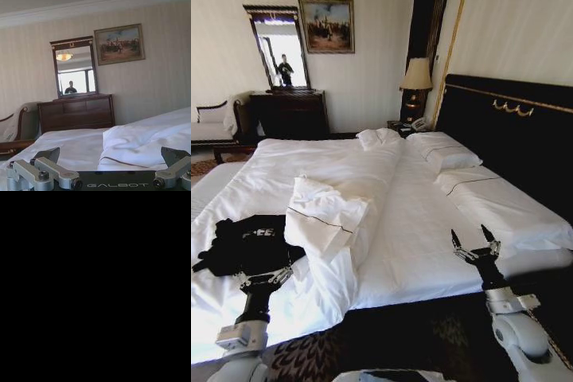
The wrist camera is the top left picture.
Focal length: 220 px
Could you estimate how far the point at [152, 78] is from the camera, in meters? Around 3.7 metres.
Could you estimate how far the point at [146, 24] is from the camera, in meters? Around 3.7 metres.
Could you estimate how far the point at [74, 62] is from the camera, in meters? Around 3.8 metres.
